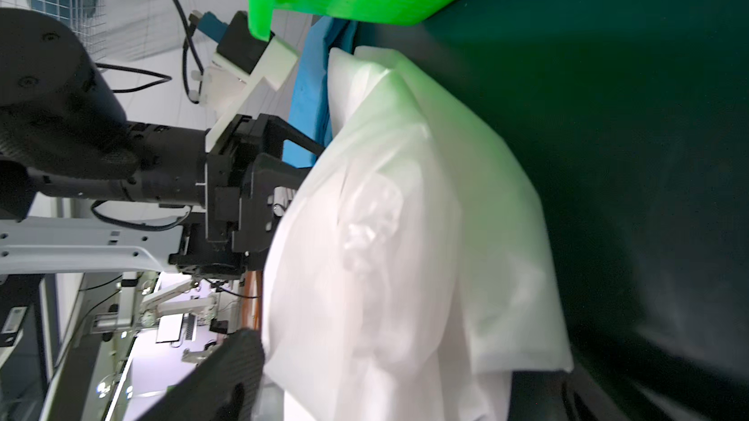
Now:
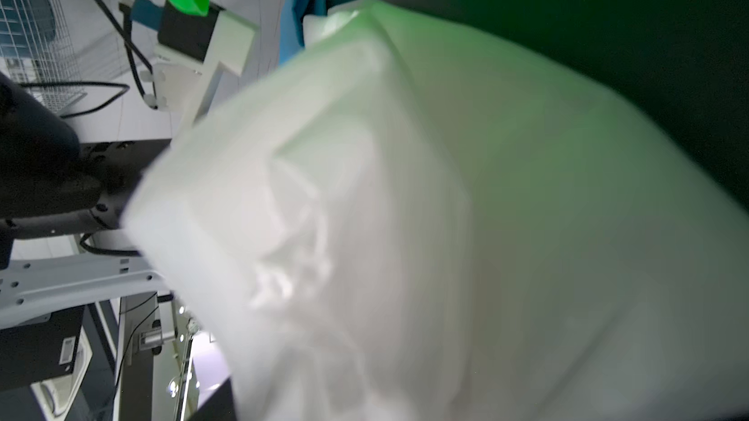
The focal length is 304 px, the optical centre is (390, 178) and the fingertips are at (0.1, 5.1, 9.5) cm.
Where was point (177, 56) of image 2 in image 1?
[228, 64]
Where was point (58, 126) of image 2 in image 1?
[115, 106]
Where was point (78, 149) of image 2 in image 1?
[125, 126]
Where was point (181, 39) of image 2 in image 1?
[235, 52]
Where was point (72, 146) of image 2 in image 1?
[122, 123]
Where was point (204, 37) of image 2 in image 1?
[254, 54]
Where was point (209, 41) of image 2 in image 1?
[259, 59]
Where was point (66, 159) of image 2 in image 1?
[116, 133]
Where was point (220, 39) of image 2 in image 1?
[269, 58]
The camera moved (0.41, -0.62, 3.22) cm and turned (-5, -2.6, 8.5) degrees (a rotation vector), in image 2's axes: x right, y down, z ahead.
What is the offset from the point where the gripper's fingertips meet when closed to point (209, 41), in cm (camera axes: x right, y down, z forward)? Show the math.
Same point in image 1: (259, 59)
Lens distortion: small, but non-square pixels can throw off triangulation
Depth by eye: about 21.1 cm
Right of the camera: about -12.6 cm
Down from the camera: about -8.9 cm
From the fingertips = (right, down, depth) - fingertips = (-12.6, -8.9, 21.1) - (0.1, 5.1, 9.5) = (-12.7, -14.0, 11.6) cm
If I closed now, would that point be between the fingertips? no
